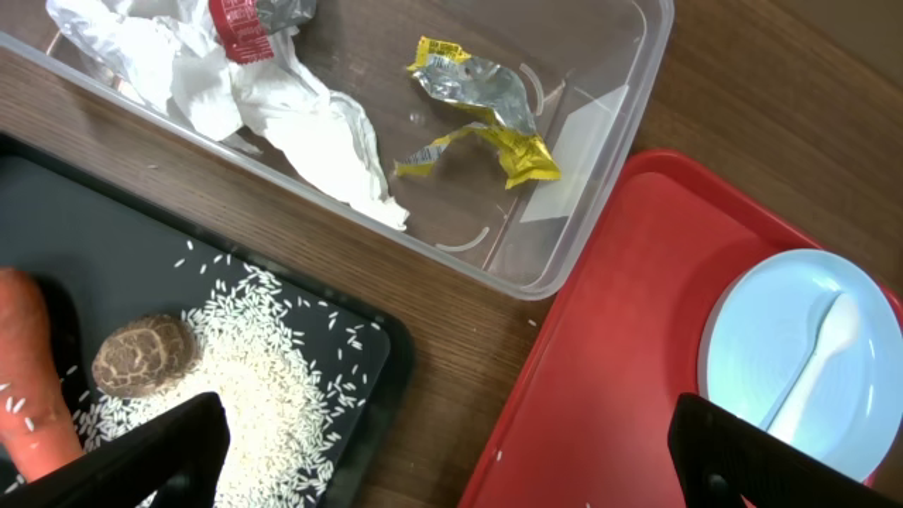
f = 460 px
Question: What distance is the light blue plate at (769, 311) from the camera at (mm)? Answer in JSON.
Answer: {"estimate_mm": 352}

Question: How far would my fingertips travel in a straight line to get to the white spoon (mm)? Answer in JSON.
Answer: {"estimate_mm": 406}

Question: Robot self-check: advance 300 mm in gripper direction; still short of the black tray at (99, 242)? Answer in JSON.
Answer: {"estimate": false}

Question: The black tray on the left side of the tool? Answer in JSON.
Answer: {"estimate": true}

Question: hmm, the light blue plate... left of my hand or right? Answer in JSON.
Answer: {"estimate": "right"}

